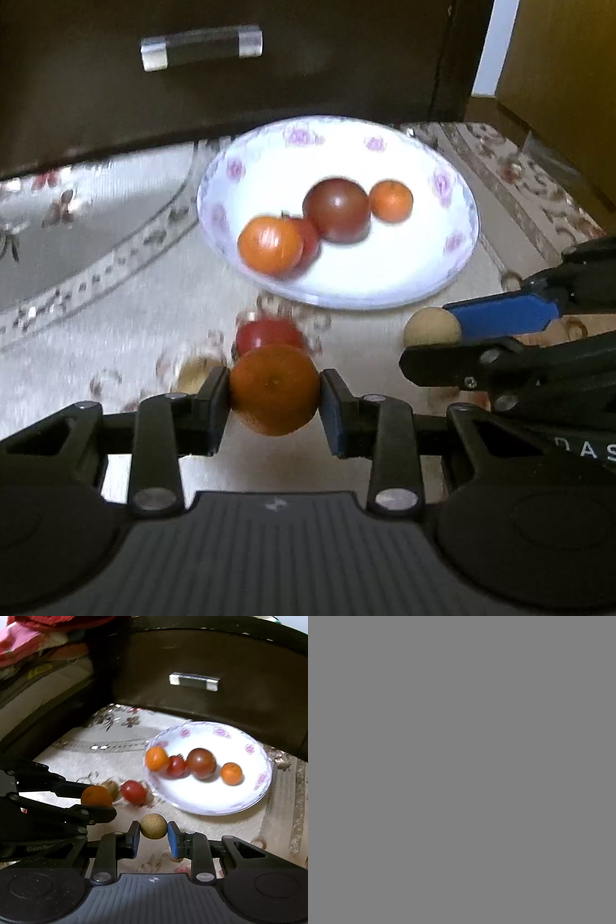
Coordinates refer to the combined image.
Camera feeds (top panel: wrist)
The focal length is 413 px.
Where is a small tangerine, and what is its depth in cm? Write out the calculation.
Location: (390, 201)
Endpoints: (391, 180), (391, 224)
Apparent size = 224 − 180 = 44 px
Real size ≈ 2.9 cm
Depth = focal length × real size / apparent size = 413 × 2.9 / 44 = 27.2 cm
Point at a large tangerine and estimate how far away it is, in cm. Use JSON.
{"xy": [274, 390], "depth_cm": 13.1}
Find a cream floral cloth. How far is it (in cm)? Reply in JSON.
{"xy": [12, 335], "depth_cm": 21.3}
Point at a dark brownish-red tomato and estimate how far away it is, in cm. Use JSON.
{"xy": [336, 211], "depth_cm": 22.8}
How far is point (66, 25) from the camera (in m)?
0.223
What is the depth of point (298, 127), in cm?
30.0
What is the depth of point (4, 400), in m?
0.186
